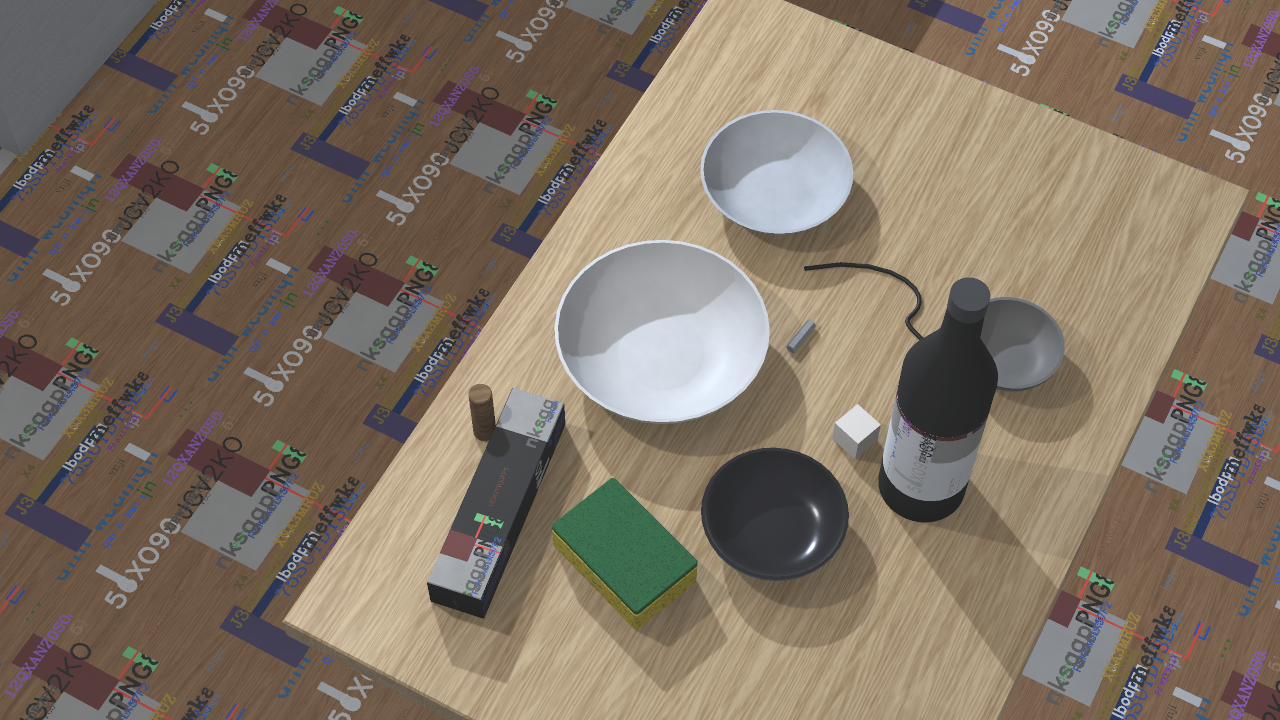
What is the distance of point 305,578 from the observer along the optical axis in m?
2.651

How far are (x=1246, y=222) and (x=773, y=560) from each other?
1447 millimetres

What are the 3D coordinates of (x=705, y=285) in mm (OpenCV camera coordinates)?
(60, -68, 1887)

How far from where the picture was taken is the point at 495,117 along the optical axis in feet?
9.963

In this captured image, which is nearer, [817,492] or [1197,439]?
[817,492]

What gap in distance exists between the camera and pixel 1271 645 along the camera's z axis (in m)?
2.608

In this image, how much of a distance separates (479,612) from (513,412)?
179 millimetres

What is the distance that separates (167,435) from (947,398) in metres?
1.436

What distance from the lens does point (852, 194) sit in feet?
6.443

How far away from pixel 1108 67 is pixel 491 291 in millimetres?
987

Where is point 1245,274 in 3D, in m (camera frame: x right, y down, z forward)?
(0.845, -0.119, 2.899)

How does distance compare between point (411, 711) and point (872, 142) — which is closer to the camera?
point (872, 142)

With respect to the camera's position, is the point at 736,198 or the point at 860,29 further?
the point at 860,29

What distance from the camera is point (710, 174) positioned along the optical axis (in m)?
1.948

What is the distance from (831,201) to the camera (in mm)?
1940

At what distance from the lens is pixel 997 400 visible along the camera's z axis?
1.848m

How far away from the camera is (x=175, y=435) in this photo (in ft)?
9.052
